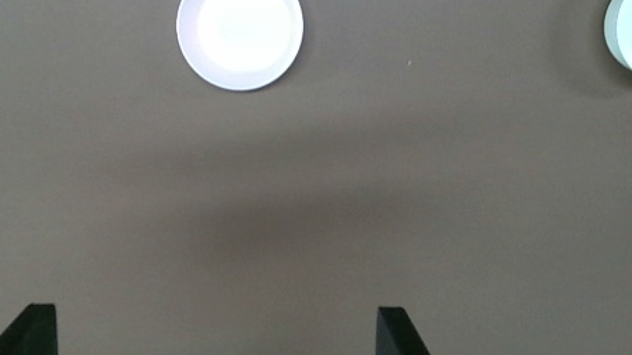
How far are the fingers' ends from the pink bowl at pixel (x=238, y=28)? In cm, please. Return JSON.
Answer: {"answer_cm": 40.6}
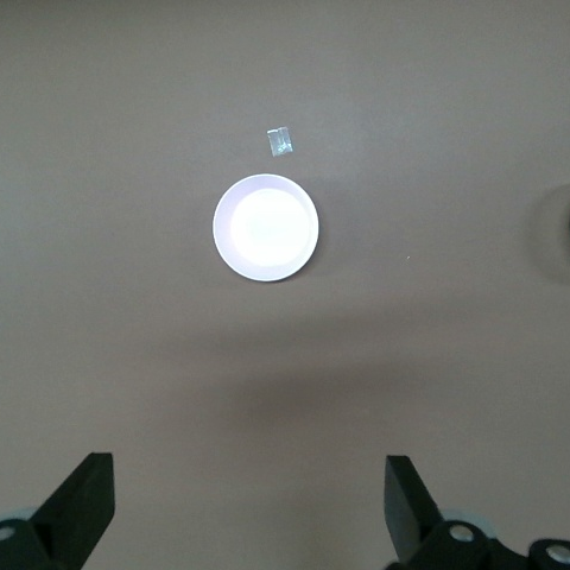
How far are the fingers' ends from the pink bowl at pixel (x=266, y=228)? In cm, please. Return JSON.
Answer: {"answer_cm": 41.1}
